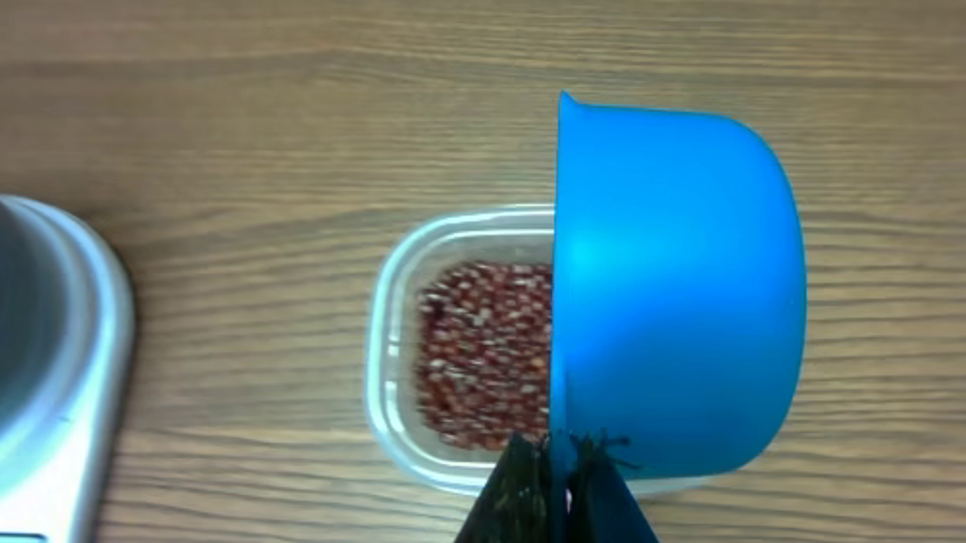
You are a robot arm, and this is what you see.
With the gripper as reference, the scale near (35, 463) sits to the left.
The scale appears at a camera distance of 0.290 m.
You point straight at the small blue scoop after moving 0.018 m to the right and 0.021 m up.
